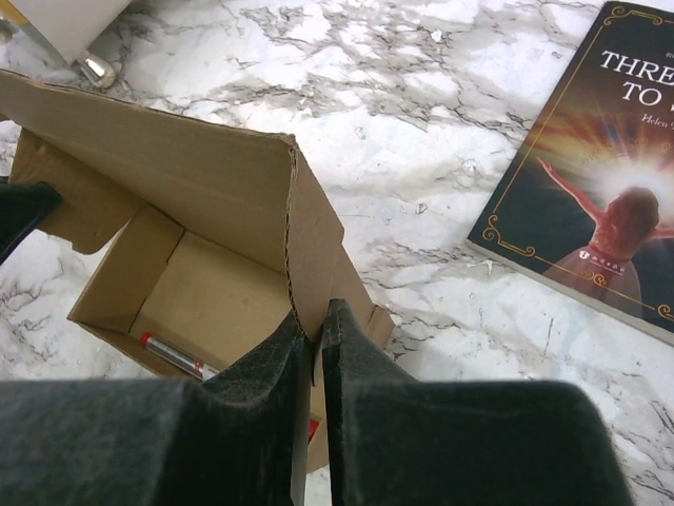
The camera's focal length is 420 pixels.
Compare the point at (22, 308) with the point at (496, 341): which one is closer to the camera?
The point at (496, 341), I think.
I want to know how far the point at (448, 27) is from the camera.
About 32.8cm.
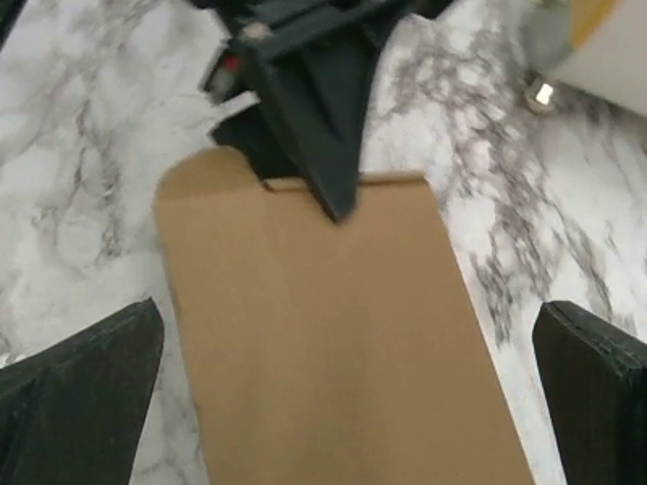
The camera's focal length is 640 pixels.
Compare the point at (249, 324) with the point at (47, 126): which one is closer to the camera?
The point at (249, 324), I think.
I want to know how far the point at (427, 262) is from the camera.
About 30.7cm.
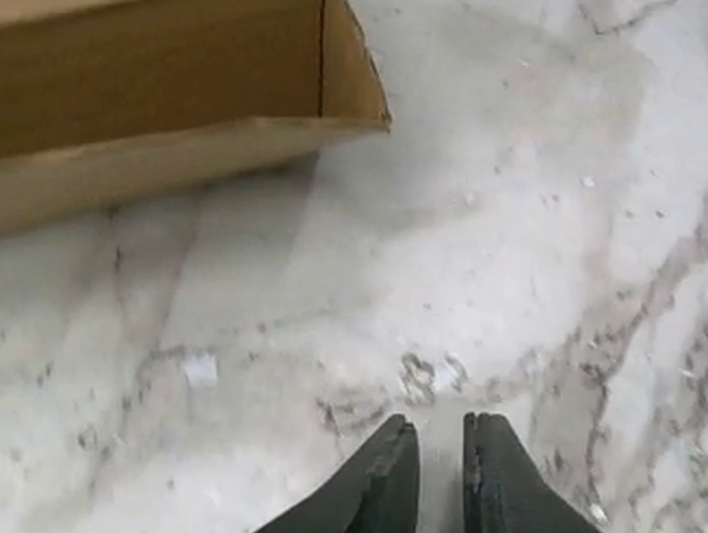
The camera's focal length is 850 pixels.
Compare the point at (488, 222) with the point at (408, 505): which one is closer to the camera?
The point at (408, 505), I think.
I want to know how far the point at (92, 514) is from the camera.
About 15.0cm.
